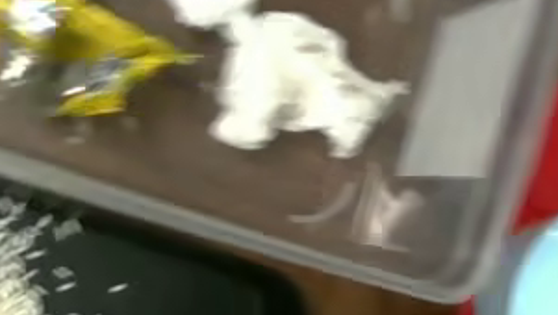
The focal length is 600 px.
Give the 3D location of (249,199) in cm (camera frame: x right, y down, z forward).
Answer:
(-1.5, 2.1, 29.1)

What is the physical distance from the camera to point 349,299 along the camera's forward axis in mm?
306

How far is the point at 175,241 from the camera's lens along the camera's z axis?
0.277 meters

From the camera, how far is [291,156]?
299 millimetres

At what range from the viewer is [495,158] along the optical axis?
0.231 m

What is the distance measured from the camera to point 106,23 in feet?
0.880

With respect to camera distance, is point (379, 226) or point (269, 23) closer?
point (269, 23)

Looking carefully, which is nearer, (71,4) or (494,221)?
(494,221)

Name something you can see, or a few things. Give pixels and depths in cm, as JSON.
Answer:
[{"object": "yellow wrapper", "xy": [50, 28], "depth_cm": 23.9}]

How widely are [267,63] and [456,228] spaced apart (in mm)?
109

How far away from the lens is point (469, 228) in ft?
0.746

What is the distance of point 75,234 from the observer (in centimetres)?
26.6

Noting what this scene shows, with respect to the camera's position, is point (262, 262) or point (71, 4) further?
point (262, 262)

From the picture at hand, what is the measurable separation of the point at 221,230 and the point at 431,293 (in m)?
0.079

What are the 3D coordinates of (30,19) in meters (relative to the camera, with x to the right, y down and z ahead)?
(-0.094, -0.052, 0.229)

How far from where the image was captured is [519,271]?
0.931 ft

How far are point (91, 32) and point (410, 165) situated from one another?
6.08 inches

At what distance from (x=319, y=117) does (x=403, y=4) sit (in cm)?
8.8
